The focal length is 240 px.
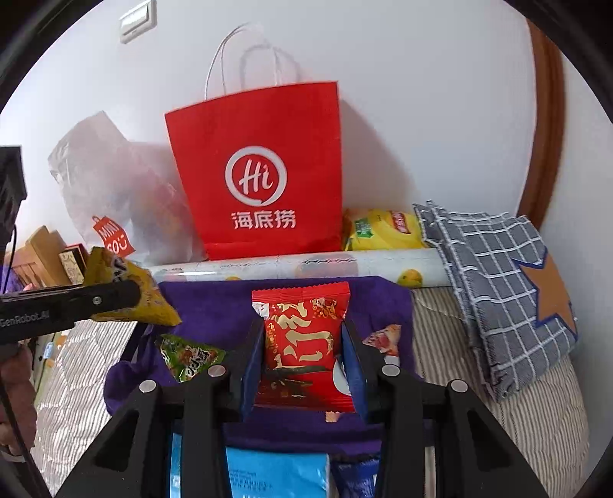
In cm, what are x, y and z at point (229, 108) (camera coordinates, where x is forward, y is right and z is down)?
(22.6, -8.7, -18.7)

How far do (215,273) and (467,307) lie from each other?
0.341 m

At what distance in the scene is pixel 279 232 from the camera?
338 mm

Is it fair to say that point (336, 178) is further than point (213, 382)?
Yes

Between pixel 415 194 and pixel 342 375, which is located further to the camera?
pixel 415 194

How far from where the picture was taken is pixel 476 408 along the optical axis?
0.050m

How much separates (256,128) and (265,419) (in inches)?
12.58

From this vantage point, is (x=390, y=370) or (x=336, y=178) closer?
(x=390, y=370)

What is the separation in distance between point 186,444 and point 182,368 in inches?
8.23

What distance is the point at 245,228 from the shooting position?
0.341 meters

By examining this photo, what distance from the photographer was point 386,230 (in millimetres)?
364

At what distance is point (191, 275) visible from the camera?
32.0 cm

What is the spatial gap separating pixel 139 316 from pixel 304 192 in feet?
0.778

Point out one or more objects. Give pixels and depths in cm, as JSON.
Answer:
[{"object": "wrapped roll", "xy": [306, 264], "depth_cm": 31.3}, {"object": "checked grey cloth", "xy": [498, 276], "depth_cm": 26.3}, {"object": "yellow packet", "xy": [379, 229], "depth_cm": 36.3}, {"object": "red snack packet", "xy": [302, 337], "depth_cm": 10.6}, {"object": "green snack packet", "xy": [188, 354], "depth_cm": 22.0}, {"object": "red paper bag", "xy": [260, 172], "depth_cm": 28.2}]

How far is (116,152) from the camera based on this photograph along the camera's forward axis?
0.245 metres

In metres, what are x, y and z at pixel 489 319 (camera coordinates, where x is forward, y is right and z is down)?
(0.202, 0.213, 0.061)

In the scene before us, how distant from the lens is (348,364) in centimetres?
9.6

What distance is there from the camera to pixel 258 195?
0.305 metres
